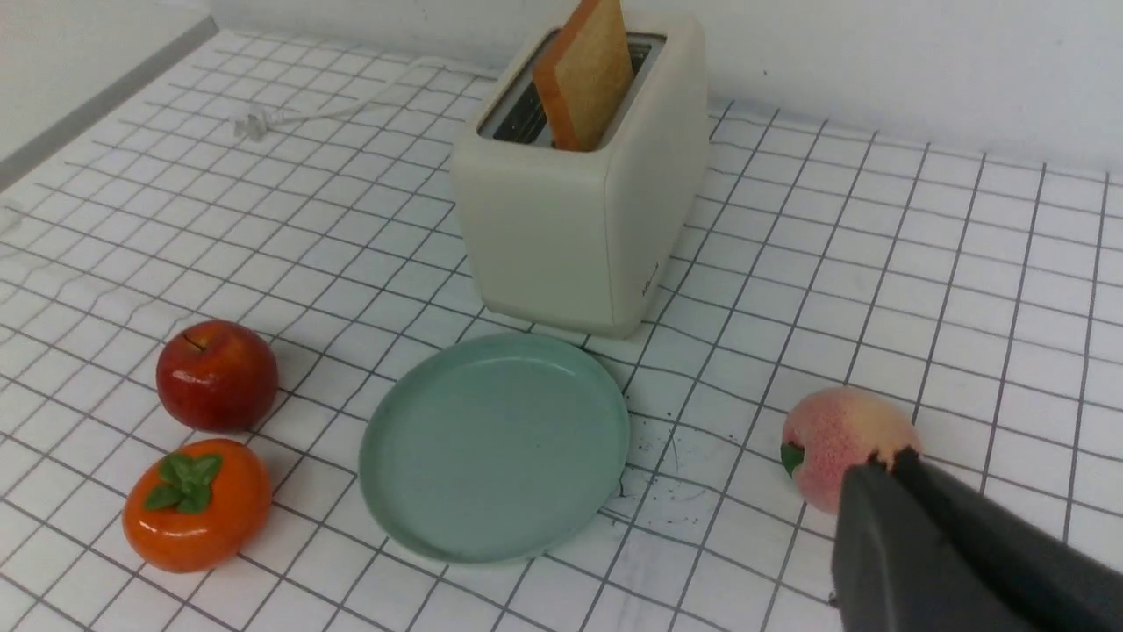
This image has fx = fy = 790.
**Question:** If the peach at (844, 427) were pushed directly away from the centre of the photo, which way would it move in the image, right or left?
**Answer:** right

**Question:** Suppose the planner flips the frame vertically. Which side, left or right, holds the peach?
**Answer:** right

